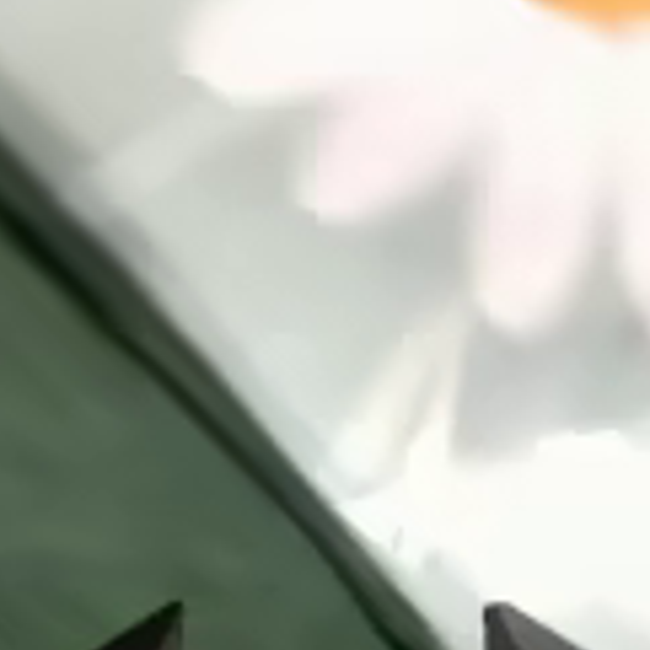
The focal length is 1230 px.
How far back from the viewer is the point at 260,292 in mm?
191

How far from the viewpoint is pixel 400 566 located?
219 millimetres

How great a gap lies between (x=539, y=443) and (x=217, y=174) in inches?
2.48

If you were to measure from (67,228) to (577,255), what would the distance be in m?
0.083

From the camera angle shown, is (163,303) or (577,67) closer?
(577,67)

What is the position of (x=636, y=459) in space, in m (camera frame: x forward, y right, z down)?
(0.181, 0.046, 0.020)

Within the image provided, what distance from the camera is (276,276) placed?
18.7cm

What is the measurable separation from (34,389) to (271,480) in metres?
0.049

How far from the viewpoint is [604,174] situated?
0.154 metres

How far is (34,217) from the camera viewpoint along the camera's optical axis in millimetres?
200

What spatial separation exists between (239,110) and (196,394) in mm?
60

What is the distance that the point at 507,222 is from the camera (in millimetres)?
164

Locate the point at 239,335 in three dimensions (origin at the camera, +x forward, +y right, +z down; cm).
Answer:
(19.8, -1.4, 0.2)

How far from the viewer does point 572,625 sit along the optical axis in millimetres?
211

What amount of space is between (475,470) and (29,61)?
0.092 meters

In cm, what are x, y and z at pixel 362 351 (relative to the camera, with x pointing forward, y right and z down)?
(19.0, 0.6, 0.4)

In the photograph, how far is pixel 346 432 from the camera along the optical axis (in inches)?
7.99

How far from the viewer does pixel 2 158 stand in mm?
194

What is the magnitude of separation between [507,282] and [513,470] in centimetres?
3.7
